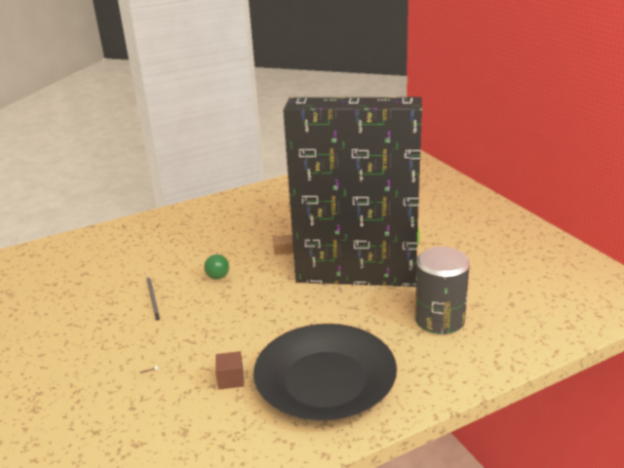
### I need to know: is pixel 552,17 over 29 inches from the camera? (Y/N)
Y

### Can you tell if the box at 354,188 is more than 70 inches away from the camera? (Y/N)
N

### Is the plate at 325,371 nearer than 20 inches to the camera or not? (Y/N)
N

### Quick one: depth of the block at 229,370? Answer in a sentence.
The distance from the camera to the block at 229,370 is 35.2 inches.

### pixel 334,233 further from lens than pixel 324,410
(Y/N)
Y

### Tell me if the can at 442,290 is farther away than pixel 285,197. (Y/N)
N

### Guess how far pixel 170,396 is from the lens. Answer in a sentence.
Pixel 170,396 sits 35.6 inches from the camera.

